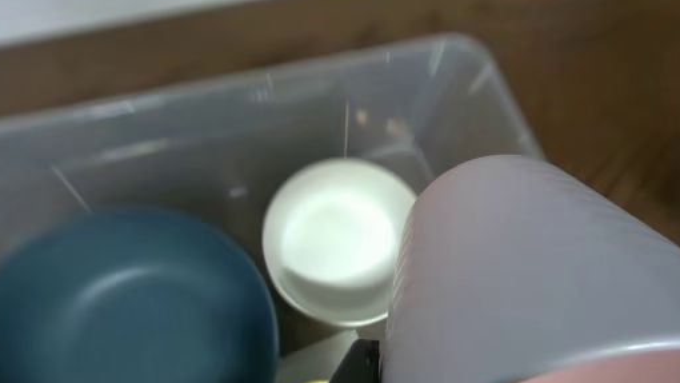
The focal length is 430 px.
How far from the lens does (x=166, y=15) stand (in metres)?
0.445

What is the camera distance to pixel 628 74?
1.633 ft

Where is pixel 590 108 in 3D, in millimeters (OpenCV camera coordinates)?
(283, -94, 470)

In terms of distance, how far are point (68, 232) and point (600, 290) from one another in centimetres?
28.3

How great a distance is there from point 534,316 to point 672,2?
71.0 centimetres

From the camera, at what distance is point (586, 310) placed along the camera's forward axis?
5.8 cm

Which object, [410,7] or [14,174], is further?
[410,7]

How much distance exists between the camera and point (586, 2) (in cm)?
53.5

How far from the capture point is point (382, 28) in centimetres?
47.4

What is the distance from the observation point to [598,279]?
0.064 metres

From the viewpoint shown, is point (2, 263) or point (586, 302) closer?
point (586, 302)

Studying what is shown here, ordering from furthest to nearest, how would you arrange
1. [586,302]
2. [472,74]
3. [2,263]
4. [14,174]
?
[472,74], [14,174], [2,263], [586,302]

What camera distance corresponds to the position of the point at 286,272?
0.330m

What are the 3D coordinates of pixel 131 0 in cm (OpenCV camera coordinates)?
(-18.9, -17.4, 41.6)

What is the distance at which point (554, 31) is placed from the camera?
0.507 metres

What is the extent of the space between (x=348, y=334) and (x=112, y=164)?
0.209 metres

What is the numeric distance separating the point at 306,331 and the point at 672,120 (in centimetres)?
48.2

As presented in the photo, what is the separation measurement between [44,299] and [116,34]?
267 mm

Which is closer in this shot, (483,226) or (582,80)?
(483,226)

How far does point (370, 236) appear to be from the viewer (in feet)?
1.175

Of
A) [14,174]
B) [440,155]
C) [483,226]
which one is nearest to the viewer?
[483,226]

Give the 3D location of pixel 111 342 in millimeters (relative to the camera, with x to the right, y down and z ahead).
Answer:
(-152, 101, 297)

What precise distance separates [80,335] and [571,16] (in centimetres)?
59.9
